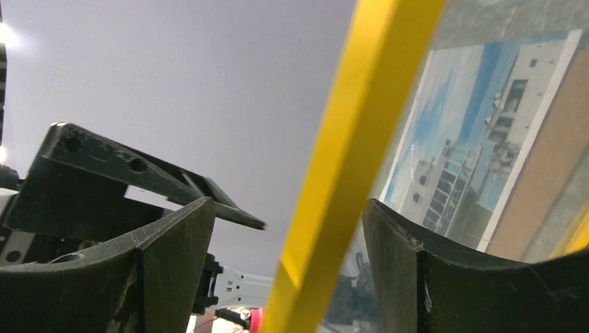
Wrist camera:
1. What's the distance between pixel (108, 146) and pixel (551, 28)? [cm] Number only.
50.5
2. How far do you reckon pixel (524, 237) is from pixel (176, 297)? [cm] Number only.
40.2
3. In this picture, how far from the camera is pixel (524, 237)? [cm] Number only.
35.5
